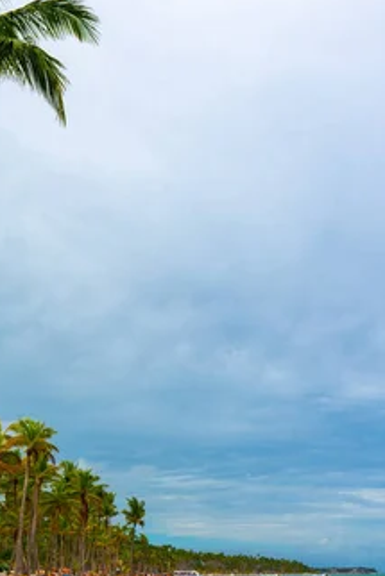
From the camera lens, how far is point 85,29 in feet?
53.7

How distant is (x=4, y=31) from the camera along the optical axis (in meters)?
15.7

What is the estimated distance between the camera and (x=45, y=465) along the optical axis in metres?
64.7

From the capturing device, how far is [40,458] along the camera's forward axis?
61653mm

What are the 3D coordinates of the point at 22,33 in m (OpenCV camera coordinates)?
(-3.55, -5.24, 16.21)

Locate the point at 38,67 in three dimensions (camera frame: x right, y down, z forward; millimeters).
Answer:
(-3181, -4500, 16010)

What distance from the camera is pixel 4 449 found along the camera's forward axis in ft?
155

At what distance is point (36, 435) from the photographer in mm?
57802

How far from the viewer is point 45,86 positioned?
16.3 meters

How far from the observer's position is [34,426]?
58.1 meters

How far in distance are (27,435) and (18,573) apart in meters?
11.1

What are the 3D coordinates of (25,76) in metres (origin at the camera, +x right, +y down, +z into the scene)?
(-3.52, -4.43, 16.38)

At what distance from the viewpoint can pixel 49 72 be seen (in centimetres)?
1598
